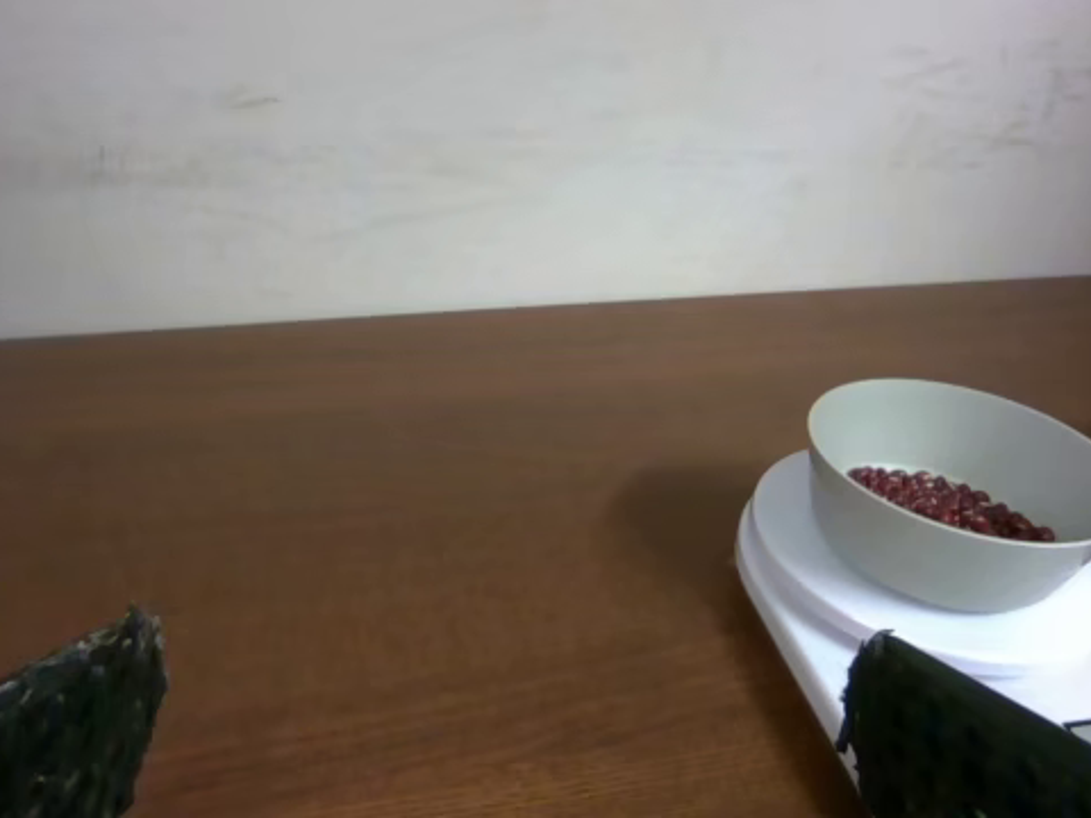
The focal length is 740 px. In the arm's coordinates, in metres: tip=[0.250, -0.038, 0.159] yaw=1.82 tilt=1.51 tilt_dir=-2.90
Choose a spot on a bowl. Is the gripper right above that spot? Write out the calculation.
Bowl: at (969, 487)
Spot straight below the gripper: below the image
Error right in the image ≈ 0.217 m
Error up in the image ≈ 0.218 m
Image right, in the arm's axes = (cos(yaw), sin(yaw)) = (cos(1.82), sin(1.82)) = (-0.247, 0.969)
Image up, in the arm's axes = (-sin(yaw), cos(yaw)) = (-0.969, -0.247)
Move = error right * image right + error up * image up = 0.217 * (-0.247, 0.969) + 0.218 * (-0.969, -0.247) = (-0.265, 0.156) m
Goal = tip + move = (0.250, -0.038) + (-0.265, 0.156) = (-0.015, 0.118) m
Distance to move = sqrt((-0.265)^2 + 0.156^2) = 0.308 m
Lined up (within 0.02 m)? 0.308 >= 0.02, so no
